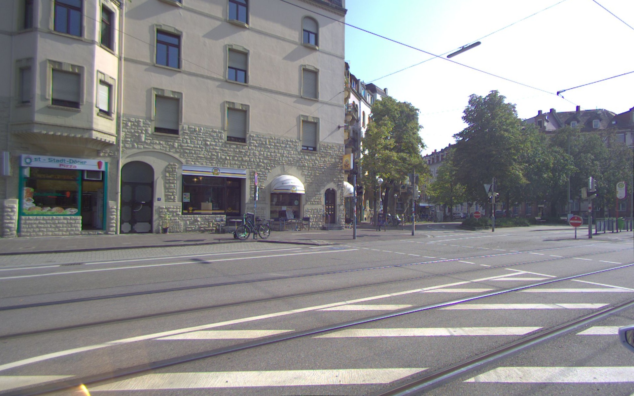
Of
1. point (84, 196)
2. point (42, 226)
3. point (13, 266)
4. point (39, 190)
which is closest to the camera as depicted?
point (13, 266)

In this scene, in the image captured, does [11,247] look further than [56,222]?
No

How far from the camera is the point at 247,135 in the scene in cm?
1971

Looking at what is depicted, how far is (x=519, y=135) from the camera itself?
105 feet

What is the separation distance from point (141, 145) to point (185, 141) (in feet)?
7.11

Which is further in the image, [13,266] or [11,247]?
[11,247]

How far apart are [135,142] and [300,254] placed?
37.7ft

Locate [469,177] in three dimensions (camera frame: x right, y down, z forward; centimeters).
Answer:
(1748, -253, 3791)

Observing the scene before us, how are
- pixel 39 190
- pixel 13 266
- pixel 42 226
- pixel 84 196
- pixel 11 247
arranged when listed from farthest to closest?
pixel 84 196 > pixel 39 190 > pixel 42 226 > pixel 11 247 > pixel 13 266

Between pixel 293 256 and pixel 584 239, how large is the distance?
15505 mm

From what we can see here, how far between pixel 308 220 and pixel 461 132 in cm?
2027

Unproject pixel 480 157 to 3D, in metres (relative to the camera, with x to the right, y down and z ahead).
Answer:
(16.22, -4.19, 32.73)

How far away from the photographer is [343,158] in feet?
75.2

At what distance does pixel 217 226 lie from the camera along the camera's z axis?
18559mm

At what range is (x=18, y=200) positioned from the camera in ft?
46.1

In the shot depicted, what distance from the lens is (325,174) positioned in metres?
22.6

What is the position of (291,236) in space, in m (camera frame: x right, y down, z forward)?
(-1.40, 1.75, 16.23)

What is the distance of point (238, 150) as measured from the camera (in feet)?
63.5

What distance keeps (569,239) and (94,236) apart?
2248 centimetres

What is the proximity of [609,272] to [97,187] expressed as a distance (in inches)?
812

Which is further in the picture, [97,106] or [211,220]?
[211,220]

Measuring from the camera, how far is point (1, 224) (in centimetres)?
1375

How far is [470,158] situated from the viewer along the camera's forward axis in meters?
32.1
